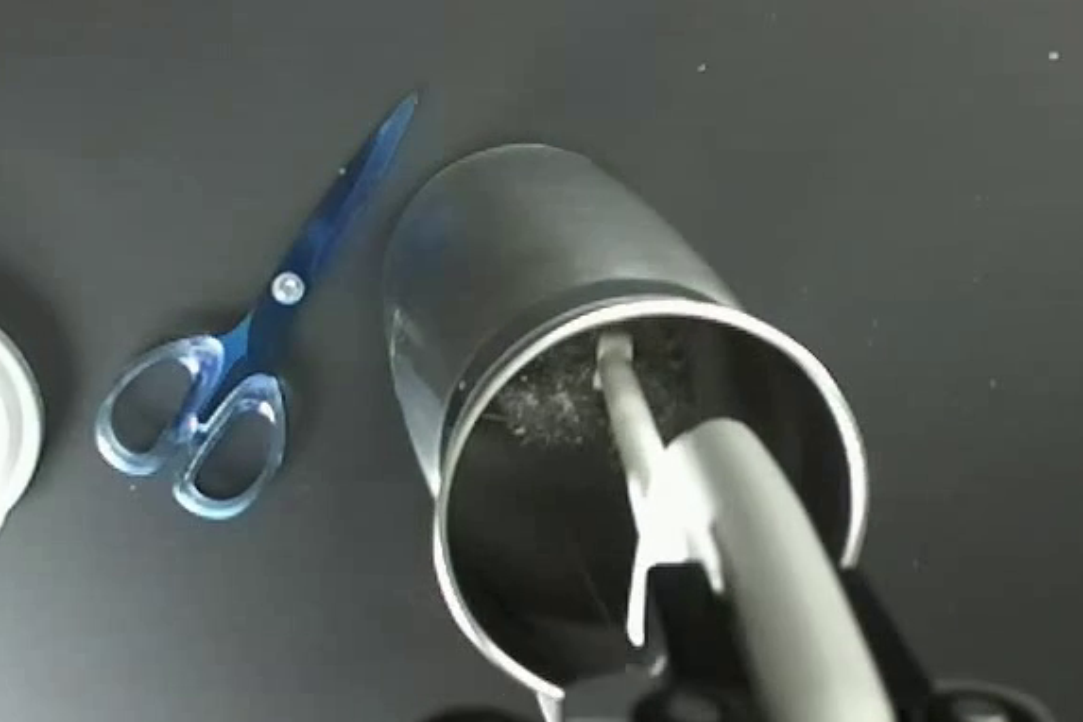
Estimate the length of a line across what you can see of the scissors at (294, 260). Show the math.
Real size: about 13.2 cm
Edge pixels: (171, 466), (367, 140)
Size in the image = sqrt((367 - 171)^2 + (466 - 140)^2) = 380 px
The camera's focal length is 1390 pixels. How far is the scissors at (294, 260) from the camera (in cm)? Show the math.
Depth = focal length * real size / size in the image = 1390 * 13.2 / 380 = 48.3 cm
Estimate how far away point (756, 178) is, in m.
0.477
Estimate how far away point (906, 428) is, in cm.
51.6
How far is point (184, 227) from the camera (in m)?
0.463
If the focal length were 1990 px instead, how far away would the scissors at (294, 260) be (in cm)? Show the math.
Depth = focal length * real size / size in the image = 1990 * 13.2 / 380 = 69.1 cm
